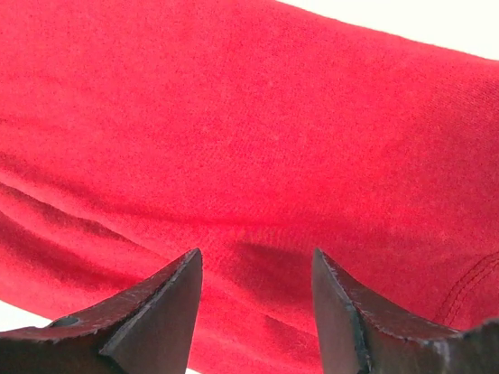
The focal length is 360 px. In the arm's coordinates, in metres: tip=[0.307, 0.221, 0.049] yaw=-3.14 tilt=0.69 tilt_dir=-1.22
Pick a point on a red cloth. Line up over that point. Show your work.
Red cloth: pixel (257, 133)
Spot straight below the gripper: (270, 242)
Error right in the image ≈ -0.008 m
Error up in the image ≈ 0.051 m
Image right, in the arm's axes = (cos(yaw), sin(yaw)) = (cos(-3.14), sin(-3.14)) = (-1.000, -0.002)
Image up, in the arm's axes = (-sin(yaw), cos(yaw)) = (0.002, -1.000)
Move = error right × image right + error up × image up = -0.008 × (-1.000, -0.002) + 0.051 × (0.002, -1.000) = (0.008, -0.051) m
Goal = tip + move = (0.307, 0.221) + (0.008, -0.051) = (0.315, 0.170) m
Distance to move = √(0.008² + (-0.051)²) = 0.052 m
Already lined up (within 0.02 m)? 0.052 ≥ 0.02, so no
